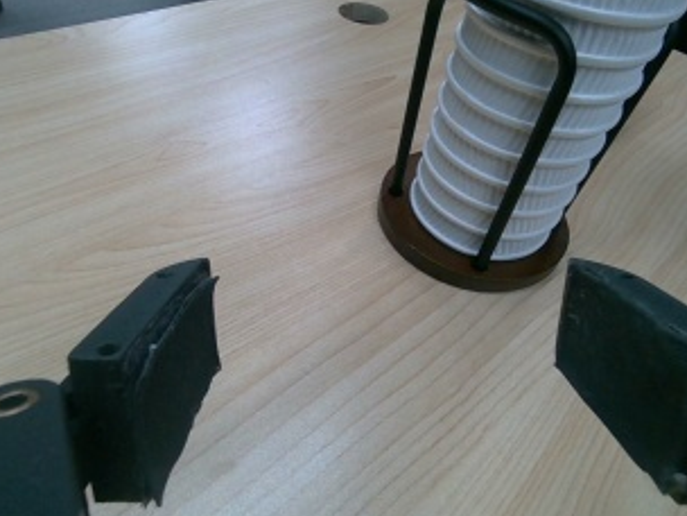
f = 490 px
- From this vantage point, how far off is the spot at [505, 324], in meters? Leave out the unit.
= 0.239
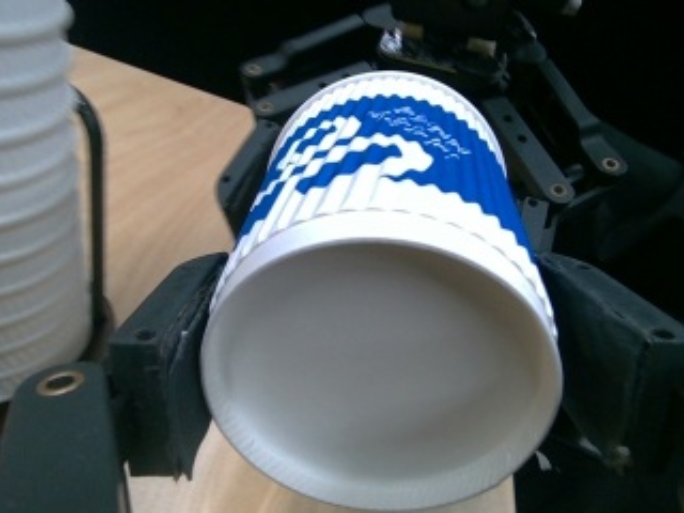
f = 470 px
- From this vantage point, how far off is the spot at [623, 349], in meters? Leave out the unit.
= 0.068
